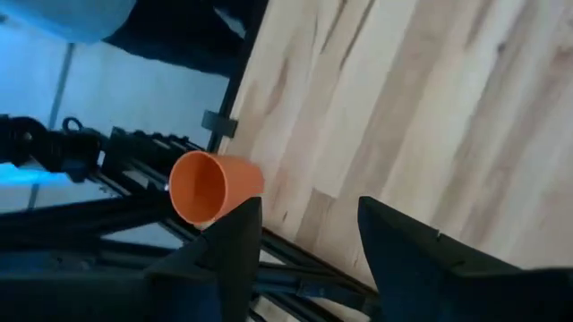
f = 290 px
Q1. Sideways adjustment for the orange plastic cup @ (x=213, y=187)?
A1. left: 4.3 inches

Q2. How far should I advance the hand so its fingertips are level with the orange plastic cup @ (x=213, y=187)?
A2. 10.3 inches

